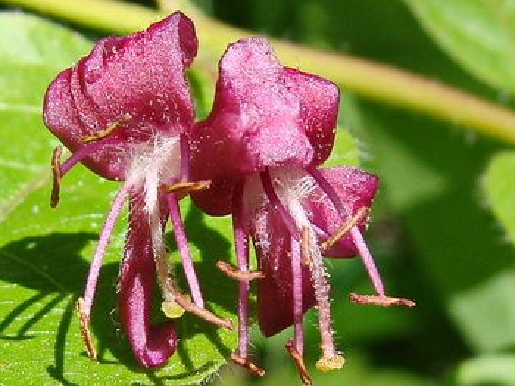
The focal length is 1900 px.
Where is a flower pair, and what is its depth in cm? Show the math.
Pixel: (218, 177)
Edges: (94, 47), (342, 363)
Size in pixels = √((342 − 94)² + (363 − 47)²) = 402 px
Actual size ≈ 2.2 cm
Distance from the camera = focal length × actual size ÷ size in pixels = 1900 × 2.2 ÷ 402 = 10.4 cm
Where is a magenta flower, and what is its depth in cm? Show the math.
Pixel: (144, 161)
Edges: (124, 37), (150, 364)
Size in pixels = √((150 − 124)² + (364 − 37)²) = 328 px
Actual size ≈ 1.8 cm
Distance from the camera = focal length × actual size ÷ size in pixels = 1900 × 1.8 ÷ 328 = 10.4 cm
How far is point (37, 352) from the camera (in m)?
0.10
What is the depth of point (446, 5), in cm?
14.8
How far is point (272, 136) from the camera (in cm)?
10.1
